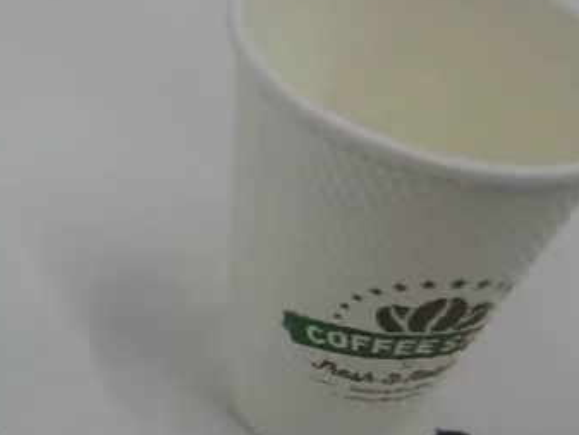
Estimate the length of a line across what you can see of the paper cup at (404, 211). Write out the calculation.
Real size ≈ 7.5 cm
Edge pixels: (237, 69), (504, 296)
Apparent size = √((504 − 237)² + (296 − 69)²) = 350 px
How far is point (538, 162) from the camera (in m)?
0.20
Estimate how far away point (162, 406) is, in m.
0.25
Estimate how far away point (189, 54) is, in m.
0.40
